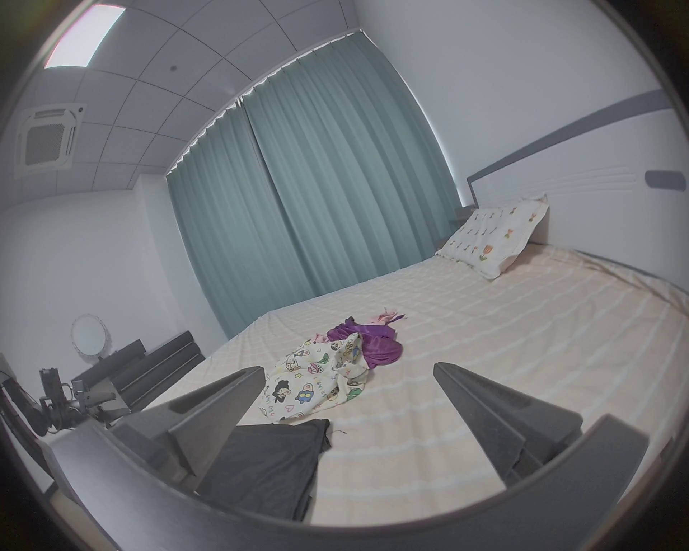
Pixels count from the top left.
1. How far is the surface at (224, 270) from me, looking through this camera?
The depth is 209.3cm.
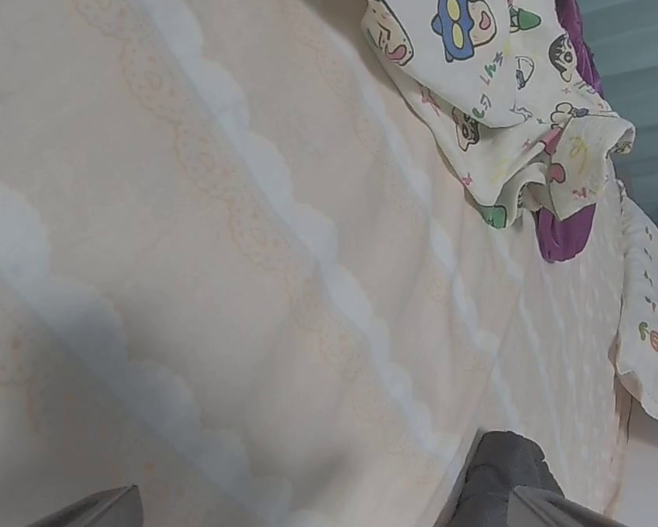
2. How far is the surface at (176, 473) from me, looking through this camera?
The depth is 9.9cm.
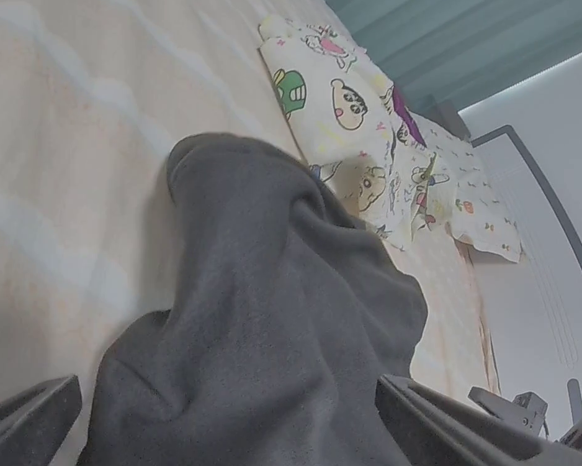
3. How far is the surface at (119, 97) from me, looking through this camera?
The depth is 12.6cm.
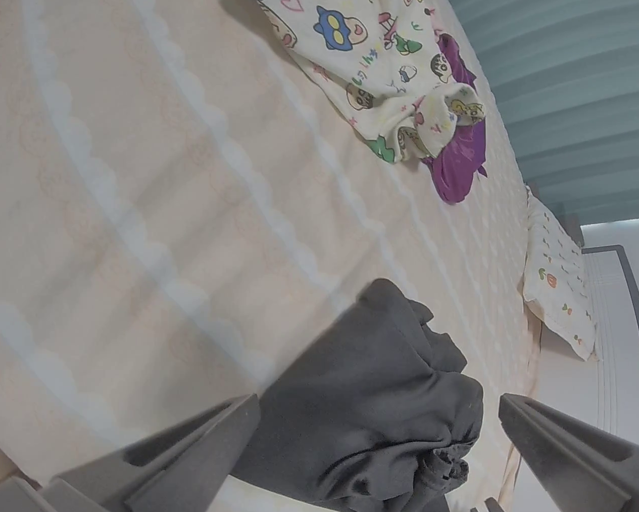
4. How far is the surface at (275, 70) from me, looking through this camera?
The depth is 19.3cm.
